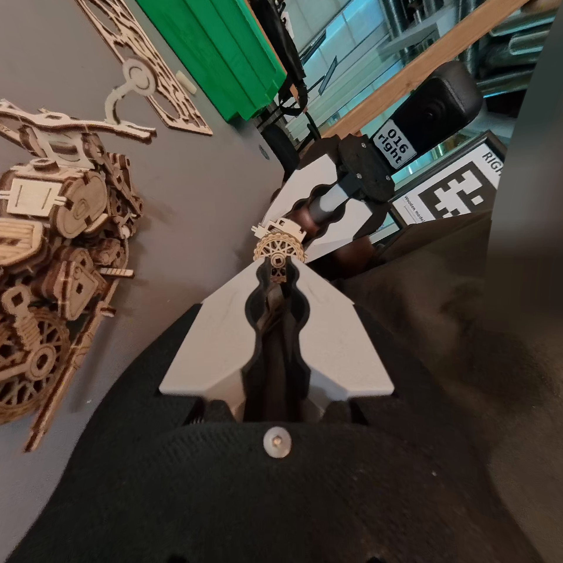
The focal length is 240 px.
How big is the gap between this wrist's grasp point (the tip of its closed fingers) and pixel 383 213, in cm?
13.3

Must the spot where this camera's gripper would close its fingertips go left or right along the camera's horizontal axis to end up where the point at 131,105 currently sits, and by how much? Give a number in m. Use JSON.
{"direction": "left", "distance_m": 0.127}

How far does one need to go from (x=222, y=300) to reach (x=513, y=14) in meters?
3.50

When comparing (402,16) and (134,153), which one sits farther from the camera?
(402,16)

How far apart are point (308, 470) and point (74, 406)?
0.315ft

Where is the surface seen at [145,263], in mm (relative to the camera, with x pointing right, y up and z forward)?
(-83, 11, 143)

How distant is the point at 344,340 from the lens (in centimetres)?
7.9

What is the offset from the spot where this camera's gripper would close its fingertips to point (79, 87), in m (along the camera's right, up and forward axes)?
(-0.138, 0.118, 0.009)

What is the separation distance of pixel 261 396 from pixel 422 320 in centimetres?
16.9

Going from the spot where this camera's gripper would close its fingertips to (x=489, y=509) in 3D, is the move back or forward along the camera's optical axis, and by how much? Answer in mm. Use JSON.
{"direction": "back", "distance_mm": 108}

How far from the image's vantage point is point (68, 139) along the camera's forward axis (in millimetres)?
85

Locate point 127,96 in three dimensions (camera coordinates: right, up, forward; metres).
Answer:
(-0.130, 0.156, 0.199)

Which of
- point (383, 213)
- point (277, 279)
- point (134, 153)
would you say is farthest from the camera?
point (383, 213)

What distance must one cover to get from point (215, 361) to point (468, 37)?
10.125 ft

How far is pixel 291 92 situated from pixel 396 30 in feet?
15.21

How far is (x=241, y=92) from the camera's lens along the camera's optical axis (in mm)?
341

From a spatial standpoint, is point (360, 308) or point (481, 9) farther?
point (481, 9)

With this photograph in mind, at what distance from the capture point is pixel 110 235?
0.11 m

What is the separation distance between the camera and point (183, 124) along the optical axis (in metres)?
0.25

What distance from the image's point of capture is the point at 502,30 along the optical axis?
2073mm

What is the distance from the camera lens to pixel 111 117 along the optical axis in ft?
0.27

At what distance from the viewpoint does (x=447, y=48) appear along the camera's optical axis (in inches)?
76.55

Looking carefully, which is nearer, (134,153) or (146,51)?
(134,153)

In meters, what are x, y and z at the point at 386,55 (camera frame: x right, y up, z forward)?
(1.900, 4.066, 4.256)

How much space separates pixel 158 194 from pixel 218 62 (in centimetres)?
27.5

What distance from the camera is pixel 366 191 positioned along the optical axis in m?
0.22

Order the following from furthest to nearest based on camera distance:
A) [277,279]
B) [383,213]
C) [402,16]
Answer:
[402,16], [383,213], [277,279]
